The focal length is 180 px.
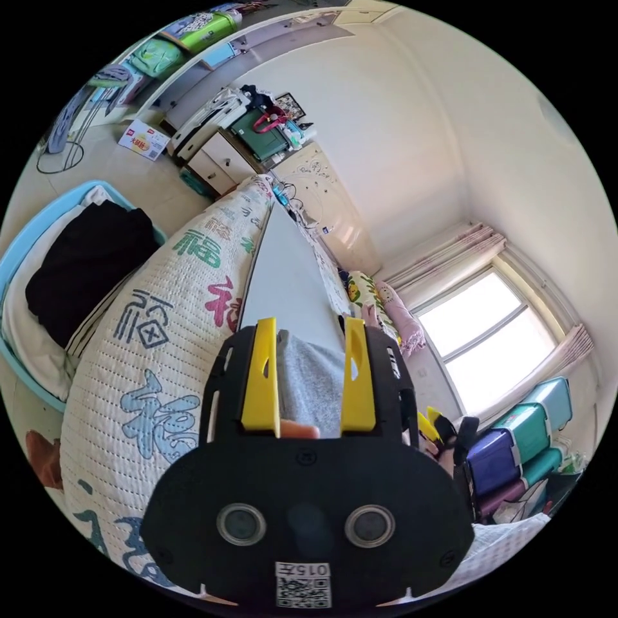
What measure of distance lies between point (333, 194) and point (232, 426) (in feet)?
7.449

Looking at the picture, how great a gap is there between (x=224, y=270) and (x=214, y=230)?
13.3 cm

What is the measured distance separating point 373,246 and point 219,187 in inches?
82.40

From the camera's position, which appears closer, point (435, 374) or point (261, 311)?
point (261, 311)

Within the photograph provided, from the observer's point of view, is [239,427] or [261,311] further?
[261,311]

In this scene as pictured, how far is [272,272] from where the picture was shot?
47.6 cm

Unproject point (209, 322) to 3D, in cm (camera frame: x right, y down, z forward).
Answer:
(-14.2, 1.0, 22.4)

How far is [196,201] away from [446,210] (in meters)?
3.146

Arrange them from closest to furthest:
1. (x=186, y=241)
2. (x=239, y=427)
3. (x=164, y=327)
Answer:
(x=239, y=427) → (x=164, y=327) → (x=186, y=241)

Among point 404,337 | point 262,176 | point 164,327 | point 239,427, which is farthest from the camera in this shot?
point 404,337

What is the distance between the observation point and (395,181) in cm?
175.3

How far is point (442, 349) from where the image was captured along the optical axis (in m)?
1.790

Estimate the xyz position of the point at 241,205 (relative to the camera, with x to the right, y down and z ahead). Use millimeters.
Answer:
(-274, -421, 581)

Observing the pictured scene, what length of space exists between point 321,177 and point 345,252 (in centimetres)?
103.7

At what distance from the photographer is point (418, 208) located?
6.600ft

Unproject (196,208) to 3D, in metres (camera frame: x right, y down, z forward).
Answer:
(-0.861, -0.793, 1.029)

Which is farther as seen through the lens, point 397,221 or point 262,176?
point 397,221

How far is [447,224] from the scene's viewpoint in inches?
84.96

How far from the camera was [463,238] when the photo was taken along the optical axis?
6.189 ft

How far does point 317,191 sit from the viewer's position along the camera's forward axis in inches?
68.19

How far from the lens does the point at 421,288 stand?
80.11 inches

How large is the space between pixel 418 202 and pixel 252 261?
261.7 cm

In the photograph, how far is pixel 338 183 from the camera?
1715 millimetres
